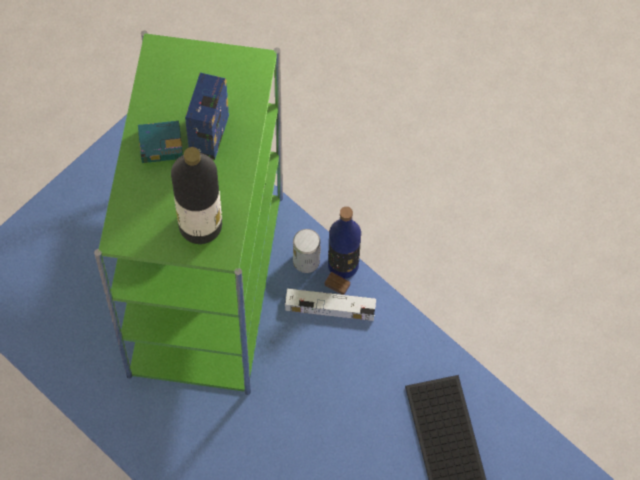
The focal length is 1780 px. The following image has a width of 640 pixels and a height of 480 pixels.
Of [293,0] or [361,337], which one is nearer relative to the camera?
[361,337]

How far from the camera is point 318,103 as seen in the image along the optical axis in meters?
5.559

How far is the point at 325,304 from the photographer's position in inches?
167.30

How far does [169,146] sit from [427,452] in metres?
1.015

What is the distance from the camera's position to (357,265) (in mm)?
4295

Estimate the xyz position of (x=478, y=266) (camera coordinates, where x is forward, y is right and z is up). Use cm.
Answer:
(533.9, 47.5, -7.9)

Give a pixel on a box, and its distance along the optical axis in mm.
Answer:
(207,114), 3500 mm

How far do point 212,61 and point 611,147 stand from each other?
210.4 centimetres

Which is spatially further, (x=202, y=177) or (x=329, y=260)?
(x=329, y=260)

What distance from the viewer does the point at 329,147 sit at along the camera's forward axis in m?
5.496

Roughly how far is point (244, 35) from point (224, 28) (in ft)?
0.226

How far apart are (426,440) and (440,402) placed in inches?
3.91

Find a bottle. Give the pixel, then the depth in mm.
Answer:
(344,245), 4146 mm

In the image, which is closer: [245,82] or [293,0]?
[245,82]

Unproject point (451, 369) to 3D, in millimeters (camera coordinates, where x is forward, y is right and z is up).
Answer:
(4229, 312, -307)

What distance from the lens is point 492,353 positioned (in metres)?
5.226

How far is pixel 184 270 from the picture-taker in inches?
149.38

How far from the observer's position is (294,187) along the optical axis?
17.845 feet

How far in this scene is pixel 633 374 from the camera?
17.073 feet
